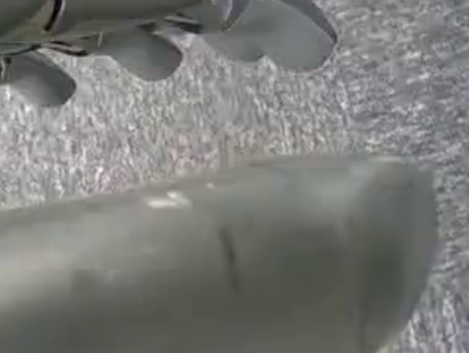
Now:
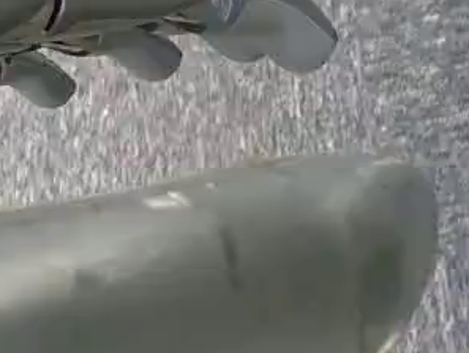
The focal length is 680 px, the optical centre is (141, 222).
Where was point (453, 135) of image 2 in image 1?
[447, 169]
